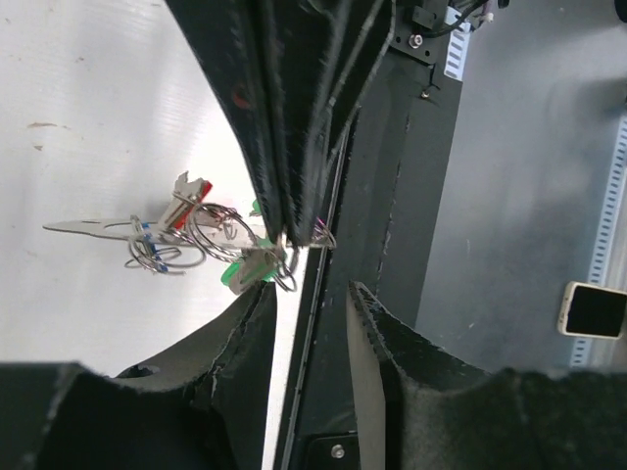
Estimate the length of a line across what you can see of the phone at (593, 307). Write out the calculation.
Actual size ≈ 7.7 cm
Endpoints: (588, 336), (598, 287)
Size in pixels = sqrt((598 - 588)^2 + (336 - 287)^2) = 50 px
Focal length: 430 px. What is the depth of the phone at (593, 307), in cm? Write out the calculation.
Depth = focal length * actual size / size in pixels = 430 * 7.7 / 50 = 66.2 cm
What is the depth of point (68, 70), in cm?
30.9
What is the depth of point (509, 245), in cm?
55.6
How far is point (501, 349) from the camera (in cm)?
57.3
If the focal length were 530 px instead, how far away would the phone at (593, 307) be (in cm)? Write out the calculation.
Depth = focal length * actual size / size in pixels = 530 * 7.7 / 50 = 81.6 cm
